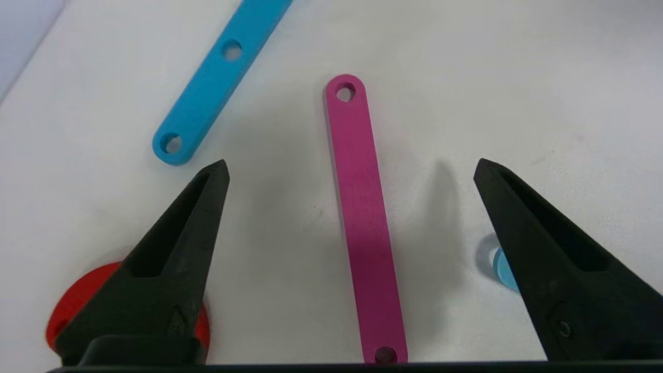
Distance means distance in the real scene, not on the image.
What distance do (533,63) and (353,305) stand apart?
0.142m

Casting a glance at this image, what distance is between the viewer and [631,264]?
0.144m

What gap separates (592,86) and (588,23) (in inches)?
1.29

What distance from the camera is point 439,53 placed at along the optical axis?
0.530 ft

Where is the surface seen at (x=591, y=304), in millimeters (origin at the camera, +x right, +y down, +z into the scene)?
(54, 25, 68)

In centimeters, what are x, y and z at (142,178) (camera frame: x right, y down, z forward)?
(-8.8, -0.3, 15.7)

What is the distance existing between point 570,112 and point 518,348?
0.109 metres

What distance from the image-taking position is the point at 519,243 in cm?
9.5

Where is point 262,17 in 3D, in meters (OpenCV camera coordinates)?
(-0.031, -0.080, 0.160)

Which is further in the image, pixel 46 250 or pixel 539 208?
pixel 46 250

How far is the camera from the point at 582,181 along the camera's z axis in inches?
5.89

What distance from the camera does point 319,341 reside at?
0.144 metres

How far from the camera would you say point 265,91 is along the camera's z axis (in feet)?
0.530

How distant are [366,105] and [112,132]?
12.4 centimetres

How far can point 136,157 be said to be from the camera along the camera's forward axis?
6.26 inches

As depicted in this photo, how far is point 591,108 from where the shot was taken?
6.08 inches

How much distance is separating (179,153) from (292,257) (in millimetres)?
70

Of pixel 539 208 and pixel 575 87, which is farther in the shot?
pixel 575 87

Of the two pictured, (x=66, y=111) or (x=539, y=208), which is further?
(x=66, y=111)

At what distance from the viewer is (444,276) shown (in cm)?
14.6

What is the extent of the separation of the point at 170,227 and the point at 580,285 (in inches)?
3.89
